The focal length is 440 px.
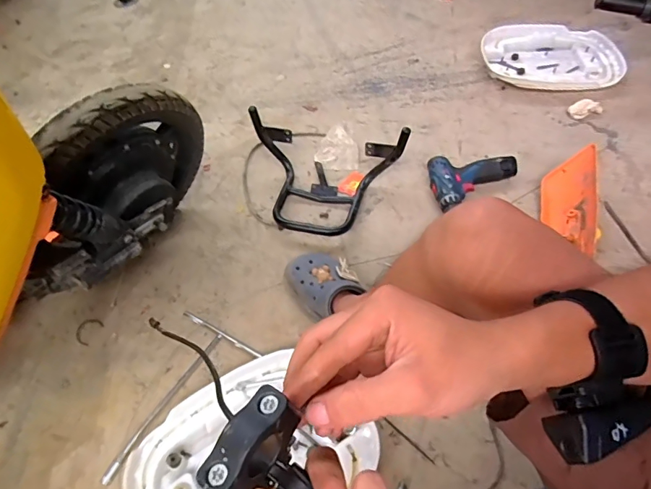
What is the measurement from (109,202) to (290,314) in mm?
355

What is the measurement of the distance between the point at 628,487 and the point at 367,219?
2.141 feet

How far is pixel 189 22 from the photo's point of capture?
1.396 m

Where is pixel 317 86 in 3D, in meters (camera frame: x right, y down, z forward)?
(-0.022, -0.441, 1.220)

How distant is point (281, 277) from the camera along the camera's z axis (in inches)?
33.38

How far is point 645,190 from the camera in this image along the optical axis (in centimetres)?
93.4

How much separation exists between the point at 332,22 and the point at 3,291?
47.52 inches

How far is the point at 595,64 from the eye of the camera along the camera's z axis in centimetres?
117.9

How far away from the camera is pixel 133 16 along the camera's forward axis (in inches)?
57.92

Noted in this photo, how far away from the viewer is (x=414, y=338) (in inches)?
9.31

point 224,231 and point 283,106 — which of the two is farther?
point 283,106

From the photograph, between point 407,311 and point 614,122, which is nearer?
point 407,311

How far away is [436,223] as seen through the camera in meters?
0.415

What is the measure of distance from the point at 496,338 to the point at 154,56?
4.510ft

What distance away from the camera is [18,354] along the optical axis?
0.787 metres

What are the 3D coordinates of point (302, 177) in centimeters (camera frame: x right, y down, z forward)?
(-5.3, -15.4, 100.8)

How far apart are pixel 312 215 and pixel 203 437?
47.7 cm

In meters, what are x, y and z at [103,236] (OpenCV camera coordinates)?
(-0.315, -0.011, 0.620)

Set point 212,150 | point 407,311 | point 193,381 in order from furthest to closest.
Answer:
point 212,150
point 193,381
point 407,311

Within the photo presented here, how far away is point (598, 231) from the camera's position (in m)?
0.866

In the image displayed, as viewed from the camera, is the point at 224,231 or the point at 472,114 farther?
the point at 472,114

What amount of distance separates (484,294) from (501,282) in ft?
0.055

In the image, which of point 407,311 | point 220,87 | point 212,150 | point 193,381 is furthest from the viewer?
point 220,87
